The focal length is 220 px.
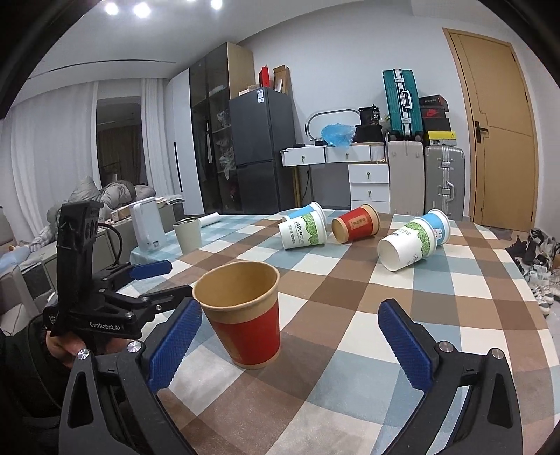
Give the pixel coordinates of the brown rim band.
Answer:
(245,315)

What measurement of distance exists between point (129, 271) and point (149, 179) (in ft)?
11.199

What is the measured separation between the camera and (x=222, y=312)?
5.51 inches

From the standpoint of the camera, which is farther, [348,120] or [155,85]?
[155,85]

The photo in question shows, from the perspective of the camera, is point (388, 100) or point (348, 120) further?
point (348, 120)

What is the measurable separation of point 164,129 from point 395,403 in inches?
150.82

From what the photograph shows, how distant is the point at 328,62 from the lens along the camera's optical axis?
5.796 feet

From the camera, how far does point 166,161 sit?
283.8 centimetres

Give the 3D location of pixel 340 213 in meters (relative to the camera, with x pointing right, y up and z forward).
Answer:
(0.164, 0.092, 0.682)

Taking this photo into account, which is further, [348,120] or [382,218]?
[348,120]

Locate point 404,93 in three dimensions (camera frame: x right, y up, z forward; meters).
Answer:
(0.938, 1.222, 1.261)

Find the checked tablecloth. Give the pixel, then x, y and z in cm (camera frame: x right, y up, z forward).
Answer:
[350, 350], at (6.0, -10.6, 18.6)

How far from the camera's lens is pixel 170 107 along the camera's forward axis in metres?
2.512

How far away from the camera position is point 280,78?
2.069m

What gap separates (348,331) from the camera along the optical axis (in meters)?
0.212

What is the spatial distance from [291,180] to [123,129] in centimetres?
398.7

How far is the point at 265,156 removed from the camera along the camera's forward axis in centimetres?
204.8

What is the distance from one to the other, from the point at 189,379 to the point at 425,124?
2.065 meters

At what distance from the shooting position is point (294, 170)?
89.37 inches
